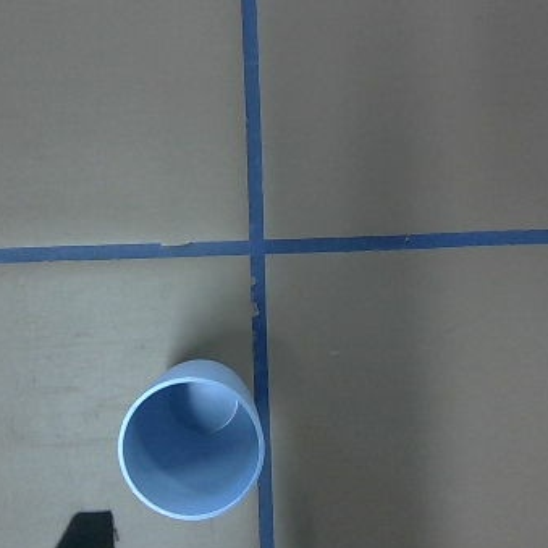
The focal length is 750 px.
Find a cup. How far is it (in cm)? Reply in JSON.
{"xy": [189, 445], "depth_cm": 49.3}
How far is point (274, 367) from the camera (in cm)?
51.1
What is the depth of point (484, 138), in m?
0.504
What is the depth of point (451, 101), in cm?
50.1
